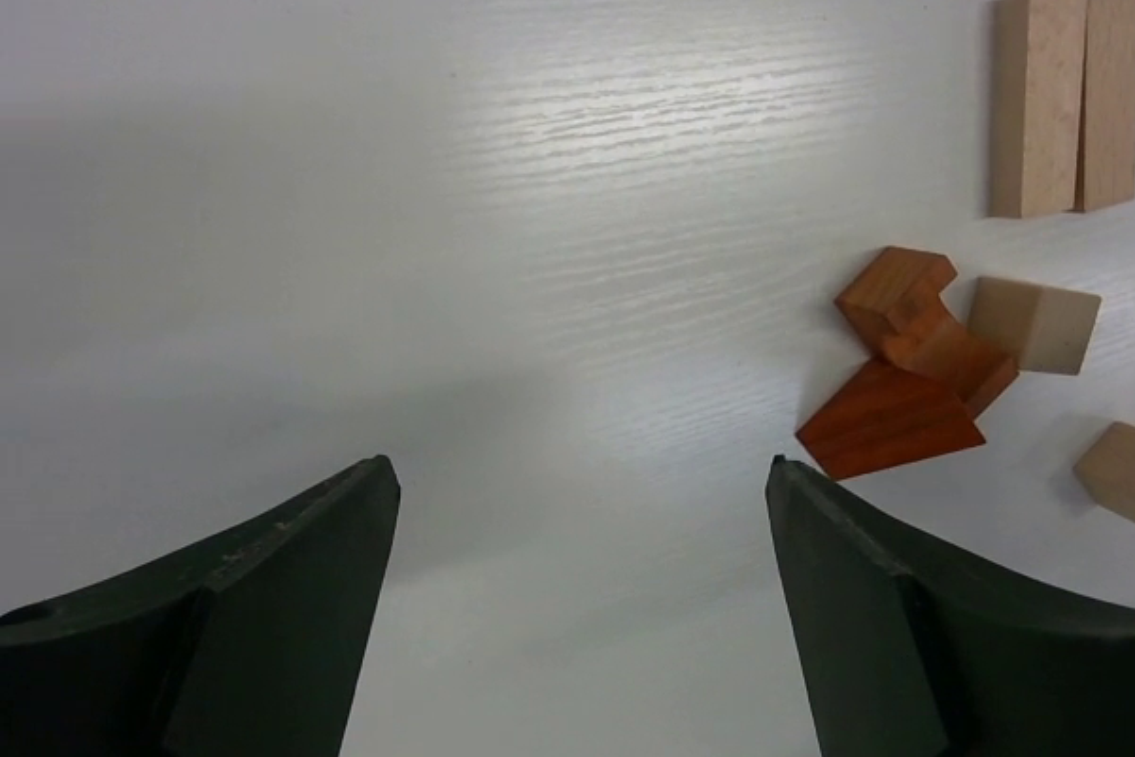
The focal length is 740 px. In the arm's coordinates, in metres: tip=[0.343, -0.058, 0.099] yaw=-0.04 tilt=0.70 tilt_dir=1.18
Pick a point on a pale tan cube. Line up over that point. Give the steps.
Pale tan cube: at (1043, 325)
Going straight down, the gripper lands at: (507, 379)
Offset right in the picture ≈ 0.187 m
Offset up in the picture ≈ 0.012 m
Picture right, in the arm's axes = (cos(yaw), sin(yaw)) = (cos(-0.04), sin(-0.04)) = (0.999, -0.040)
Picture up, in the arm's axes = (-sin(yaw), cos(yaw)) = (0.040, 0.999)
Move = offset right * picture right + offset up * picture up = 0.187 * (0.999, -0.040) + 0.012 * (0.040, 0.999) = (0.187, 0.005) m
Goal = tip + move = (0.343, -0.058) + (0.187, 0.005) = (0.530, -0.053) m
Length of the move = sqrt(0.187^2 + 0.005^2) = 0.187 m
Lined up before moving (within 0.02 m)? 0.187 >= 0.02, so no
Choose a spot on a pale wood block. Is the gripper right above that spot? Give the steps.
Pale wood block: at (1043, 23)
Going straight down, the gripper lands at: (507, 379)
Offset right in the picture ≈ 0.181 m
Offset up in the picture ≈ 0.114 m
Picture right, in the arm's axes = (cos(yaw), sin(yaw)) = (cos(-0.04), sin(-0.04)) = (0.999, -0.040)
Picture up, in the arm's axes = (-sin(yaw), cos(yaw)) = (0.040, 0.999)
Move = offset right * picture right + offset up * picture up = 0.181 * (0.999, -0.040) + 0.114 * (0.040, 0.999) = (0.185, 0.107) m
Goal = tip + move = (0.343, -0.058) + (0.185, 0.107) = (0.528, 0.049) m
Length of the move = sqrt(0.185^2 + 0.107^2) = 0.214 m
Lined up (within 0.02 m)? 0.214 >= 0.02, so no
